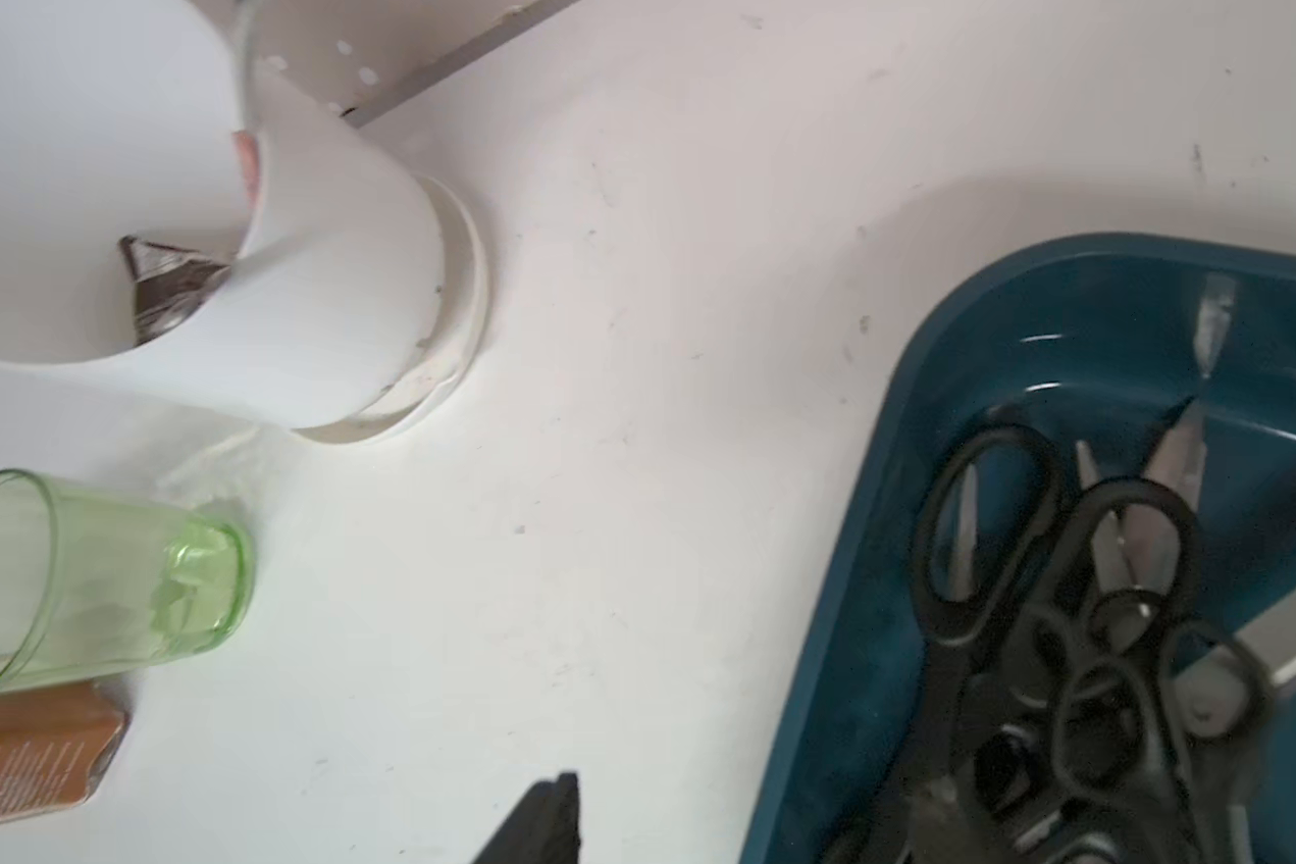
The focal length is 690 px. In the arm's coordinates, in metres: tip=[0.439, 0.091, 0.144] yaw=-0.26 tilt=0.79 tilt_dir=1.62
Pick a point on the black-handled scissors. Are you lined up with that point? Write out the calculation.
Black-handled scissors: at (1090, 666)
Spot straight below the gripper: (834, 737)
Offset right in the image ~ 0.063 m
Offset up in the image ~ 0.017 m
Image right, in the arm's axes = (cos(yaw), sin(yaw)) = (cos(-0.26), sin(-0.26)) = (0.966, -0.257)
Image up, in the arm's axes = (-sin(yaw), cos(yaw)) = (0.257, 0.966)
Move = offset right * image right + offset up * image up = 0.063 * (0.966, -0.257) + 0.017 * (0.257, 0.966) = (0.065, 0.000) m
New position = tip + move = (0.439, 0.091) + (0.065, 0.000) = (0.504, 0.091) m
Length of the move = sqrt(0.065**2 + 0.000**2) = 0.065 m
Lined up (within 0.02 m)? 0.065 >= 0.02, so no
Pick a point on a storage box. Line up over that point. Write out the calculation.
Storage box: at (1081, 285)
Spot straight below the gripper: (834, 737)
Offset right in the image ~ 0.067 m
Offset up in the image ~ 0.105 m
Image right, in the arm's axes = (cos(yaw), sin(yaw)) = (cos(-0.26), sin(-0.26)) = (0.966, -0.257)
Image up, in the arm's axes = (-sin(yaw), cos(yaw)) = (0.257, 0.966)
Move = offset right * image right + offset up * image up = 0.067 * (0.966, -0.257) + 0.105 * (0.257, 0.966) = (0.092, 0.084) m
New position = tip + move = (0.439, 0.091) + (0.092, 0.084) = (0.531, 0.175) m
Length of the move = sqrt(0.092**2 + 0.084**2) = 0.125 m
Lined up before moving (within 0.02 m)? 0.125 >= 0.02, so no
